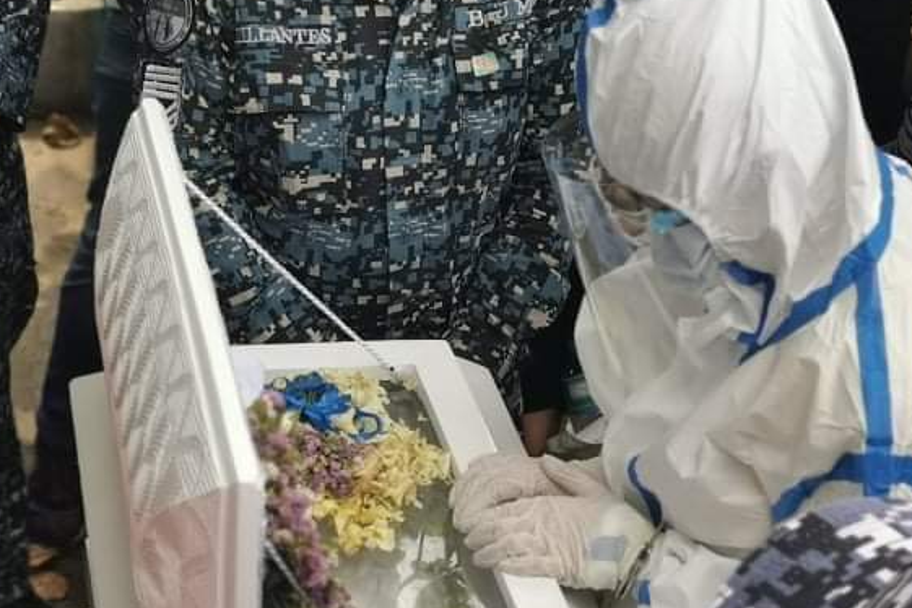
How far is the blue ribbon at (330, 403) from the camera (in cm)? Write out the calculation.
Opposite edges: (273, 389), (386, 392)
Real size ≈ 11.8 cm
Size in pixels = √((386 − 273)² + (392 − 389)²) = 113 px
Focal length ≈ 1350 px
Distance from the camera = focal length × real size ÷ size in pixels = 1350 × 11.8 ÷ 113 = 141.0 cm
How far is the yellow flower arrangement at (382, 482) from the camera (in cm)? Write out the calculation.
Opposite edges: (429, 440), (333, 550)
Real size ≈ 14.4 cm
Size in pixels = √((429 − 333)² + (550 − 440)²) = 146 px
Distance from the camera = focal length × real size ÷ size in pixels = 1350 × 14.4 ÷ 146 = 133.2 cm
